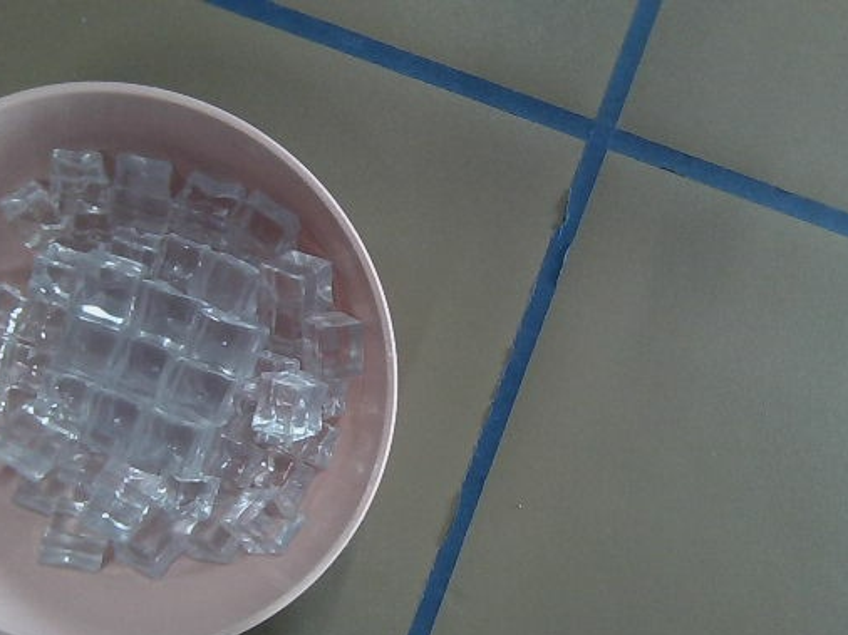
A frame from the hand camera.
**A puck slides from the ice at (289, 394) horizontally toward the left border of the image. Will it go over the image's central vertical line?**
No

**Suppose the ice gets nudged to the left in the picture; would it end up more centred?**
No

